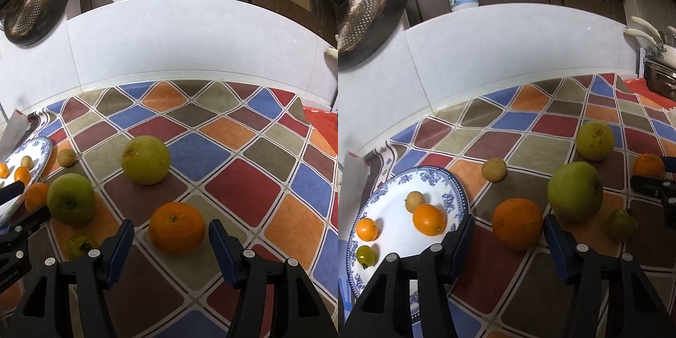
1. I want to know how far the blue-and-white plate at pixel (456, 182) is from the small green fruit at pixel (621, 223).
around 17 cm
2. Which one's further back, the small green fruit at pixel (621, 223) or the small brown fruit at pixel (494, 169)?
the small brown fruit
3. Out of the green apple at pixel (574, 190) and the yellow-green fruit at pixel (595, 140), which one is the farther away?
the yellow-green fruit
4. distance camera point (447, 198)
around 16 cm
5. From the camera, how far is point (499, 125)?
around 28 cm
